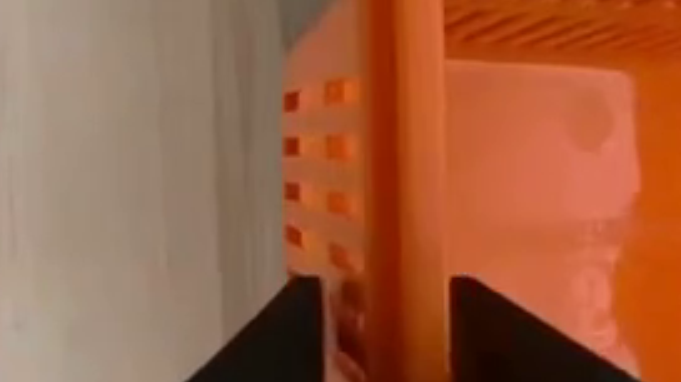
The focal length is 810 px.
[INFO] farther from camera (the point at <36, 48> vs the point at <652, 96>): The point at <36, 48>.
[INFO] the point at <652, 96>–the point at <36, 48> distance: 7 inches.
[INFO] estimated depth of the point at <173, 273>: 11 inches.
[INFO] d(the point at <574, 8>, the point at <173, 273>): 7 inches.
[INFO] the point at <36, 268> distance to camera: 10 inches.
[INFO] closer to camera (the point at <367, 315> vs the point at <574, 8>): The point at <367, 315>.
